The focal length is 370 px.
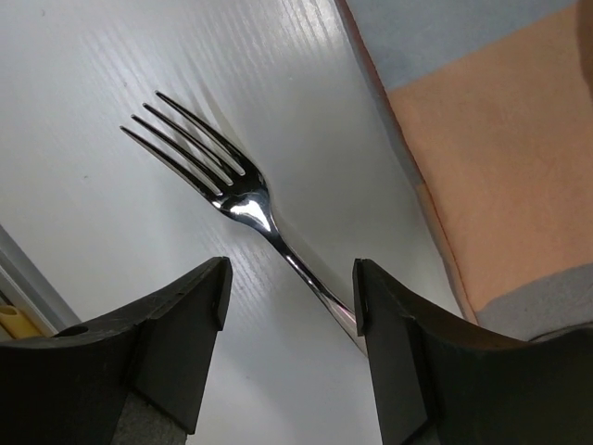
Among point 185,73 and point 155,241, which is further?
point 155,241

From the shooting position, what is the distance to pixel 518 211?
145 mm

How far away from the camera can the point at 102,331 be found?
75 mm

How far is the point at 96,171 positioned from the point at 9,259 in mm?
69

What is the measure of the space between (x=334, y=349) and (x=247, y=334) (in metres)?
0.045

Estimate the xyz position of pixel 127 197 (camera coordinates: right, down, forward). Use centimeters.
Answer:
(-7.8, -1.0, 15.9)

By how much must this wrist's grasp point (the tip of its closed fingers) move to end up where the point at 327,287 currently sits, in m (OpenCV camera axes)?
(0.017, 0.013, 0.023)

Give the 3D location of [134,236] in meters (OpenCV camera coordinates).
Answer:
(-0.078, 0.008, 0.166)

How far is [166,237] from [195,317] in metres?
0.065

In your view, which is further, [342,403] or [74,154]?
[342,403]

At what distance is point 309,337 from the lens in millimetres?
184

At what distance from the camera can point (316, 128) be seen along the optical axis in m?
0.145

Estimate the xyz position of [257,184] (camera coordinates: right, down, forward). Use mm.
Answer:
(-20, -15, 153)

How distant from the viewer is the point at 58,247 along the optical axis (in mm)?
170

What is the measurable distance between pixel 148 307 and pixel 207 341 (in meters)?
0.038

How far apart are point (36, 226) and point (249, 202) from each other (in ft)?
0.333

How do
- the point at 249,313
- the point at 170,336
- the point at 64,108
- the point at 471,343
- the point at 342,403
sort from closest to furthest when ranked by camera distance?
the point at 471,343 < the point at 170,336 < the point at 64,108 < the point at 249,313 < the point at 342,403

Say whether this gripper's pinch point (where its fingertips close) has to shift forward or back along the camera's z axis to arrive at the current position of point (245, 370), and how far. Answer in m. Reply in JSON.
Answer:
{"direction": "forward", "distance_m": 0.045}

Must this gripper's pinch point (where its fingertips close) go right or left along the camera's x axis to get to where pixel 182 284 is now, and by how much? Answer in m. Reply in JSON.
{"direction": "left", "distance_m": 0.032}

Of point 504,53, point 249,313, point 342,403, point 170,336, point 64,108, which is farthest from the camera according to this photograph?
point 342,403

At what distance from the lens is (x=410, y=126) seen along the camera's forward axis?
0.440 feet

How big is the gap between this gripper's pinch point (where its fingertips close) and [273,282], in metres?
0.027

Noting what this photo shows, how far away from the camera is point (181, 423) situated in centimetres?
10.0

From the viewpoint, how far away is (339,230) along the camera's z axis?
0.161 m

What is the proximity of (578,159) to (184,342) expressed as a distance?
153 mm

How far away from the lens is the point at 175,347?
0.314ft
